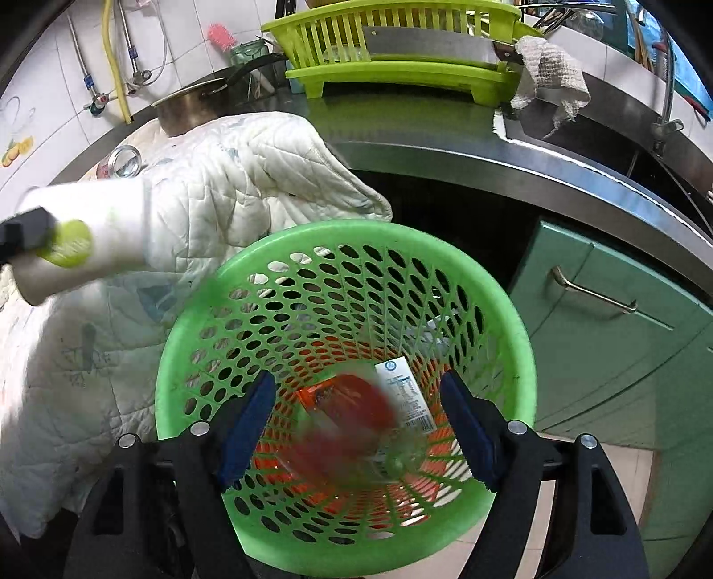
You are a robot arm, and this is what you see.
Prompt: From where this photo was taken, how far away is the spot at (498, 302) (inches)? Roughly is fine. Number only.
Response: 7

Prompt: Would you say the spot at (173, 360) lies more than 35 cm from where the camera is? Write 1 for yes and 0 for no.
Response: 0

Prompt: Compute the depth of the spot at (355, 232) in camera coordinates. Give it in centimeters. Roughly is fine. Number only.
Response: 24

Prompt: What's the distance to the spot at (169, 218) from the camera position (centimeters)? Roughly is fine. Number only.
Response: 20

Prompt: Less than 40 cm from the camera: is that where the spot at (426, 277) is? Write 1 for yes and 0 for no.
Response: 1

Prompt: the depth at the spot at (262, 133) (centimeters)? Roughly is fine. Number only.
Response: 25

